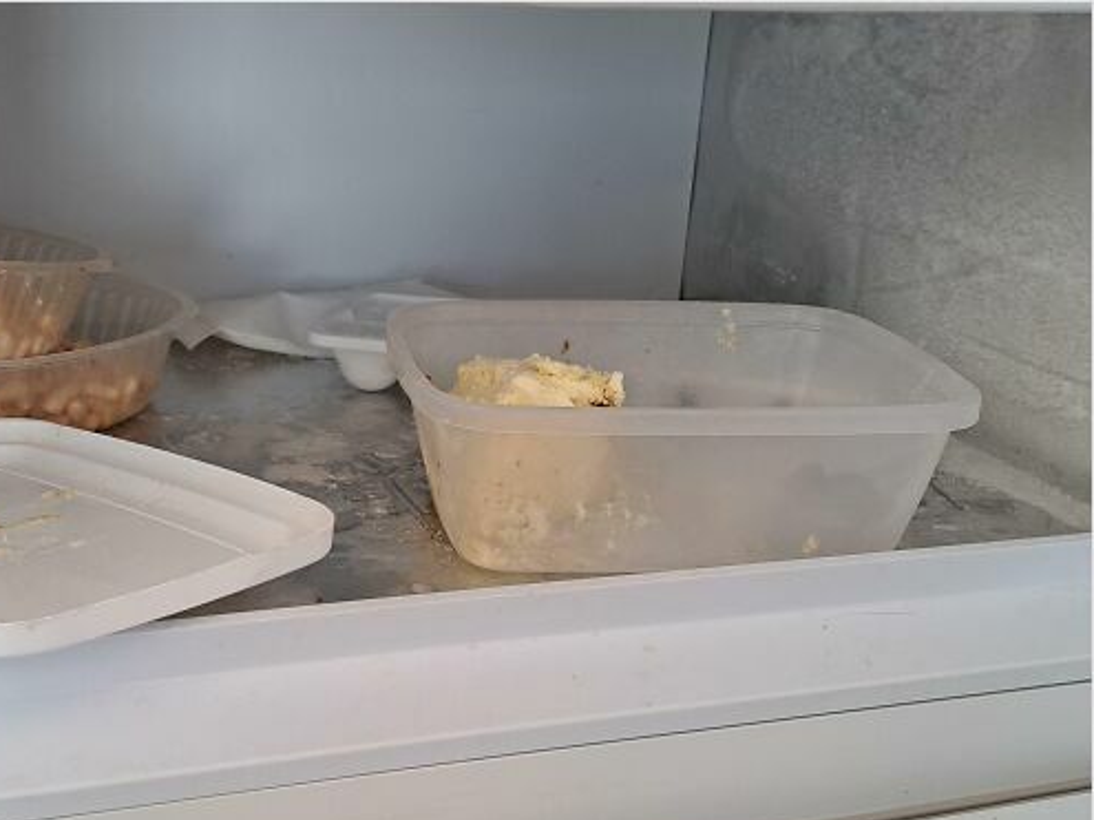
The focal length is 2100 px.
Would you say the clear plastic container at column 679, row 434 or point column 153, row 38 is farther from the camera?
Answer: point column 153, row 38
Estimate the camera's range to the mashed food in container at column 529, row 469. In millimeters, please.
Answer: 671 millimeters
Given 1000 millimeters, is point column 745, row 549 nearer the camera than that?
Answer: yes
Quick check: how far is the clear plastic container at column 679, row 434 from the mashed food in container at column 529, row 469? In millimeters, please.
Answer: 50 millimeters
